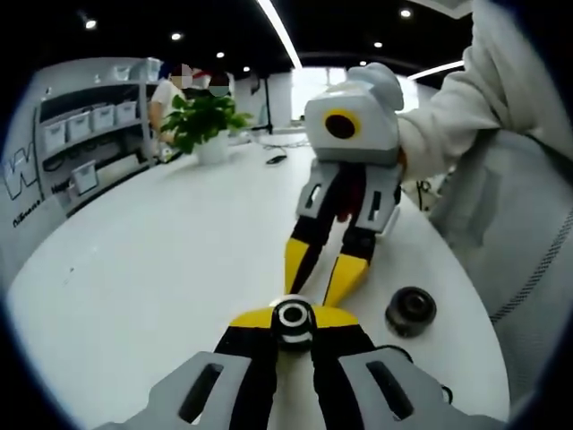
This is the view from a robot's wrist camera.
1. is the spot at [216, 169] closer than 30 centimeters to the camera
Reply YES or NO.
NO.
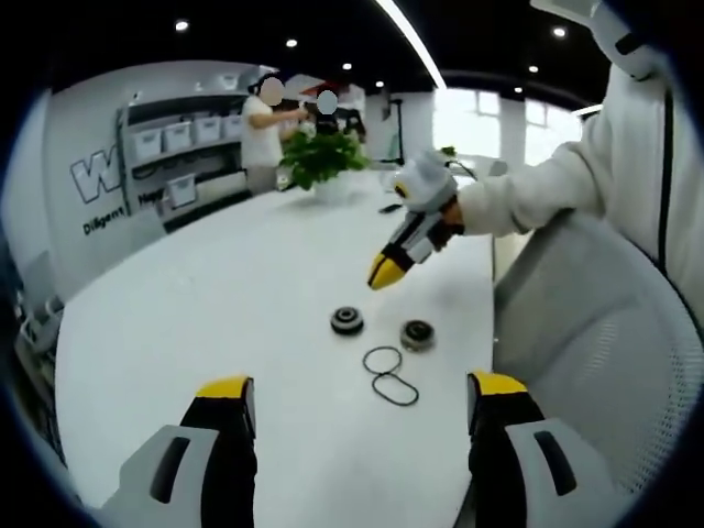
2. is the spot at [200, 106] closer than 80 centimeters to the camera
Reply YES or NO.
NO.
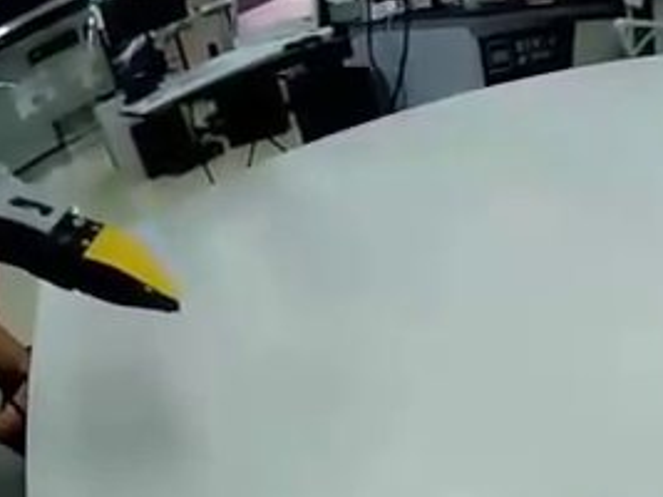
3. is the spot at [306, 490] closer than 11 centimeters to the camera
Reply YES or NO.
NO.
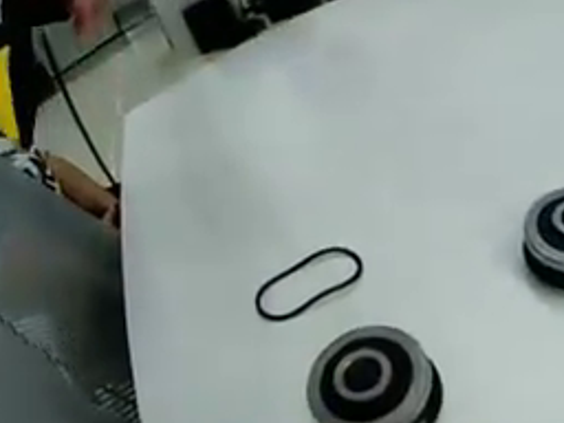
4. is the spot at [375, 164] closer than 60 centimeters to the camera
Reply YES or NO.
YES.
